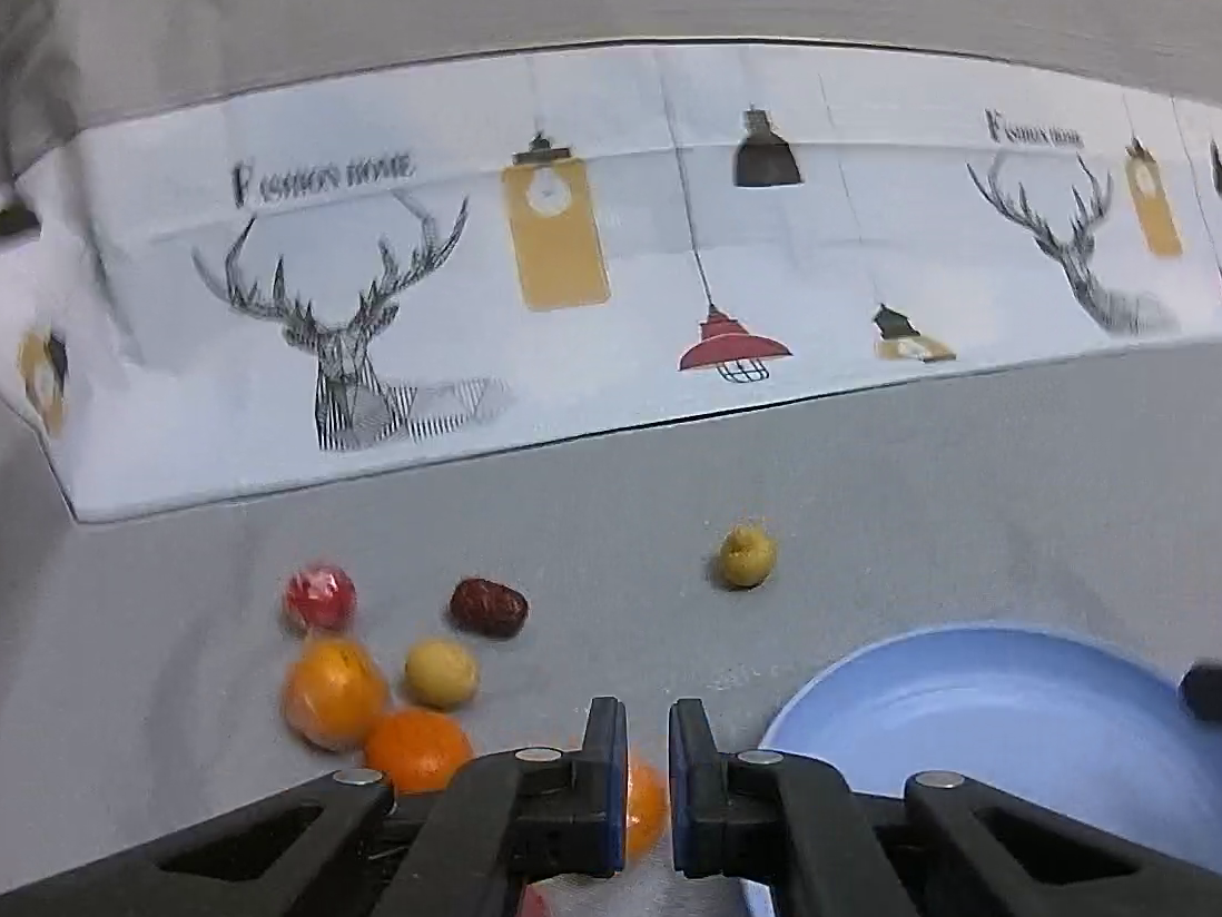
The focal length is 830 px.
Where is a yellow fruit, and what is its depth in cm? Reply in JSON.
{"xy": [437, 669], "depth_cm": 30.1}
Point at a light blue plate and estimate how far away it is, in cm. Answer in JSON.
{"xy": [1050, 719], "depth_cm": 28.9}
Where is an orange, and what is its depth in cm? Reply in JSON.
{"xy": [332, 694], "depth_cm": 27.2}
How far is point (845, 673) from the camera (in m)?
0.286
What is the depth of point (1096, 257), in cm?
67.0
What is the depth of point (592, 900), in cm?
24.0
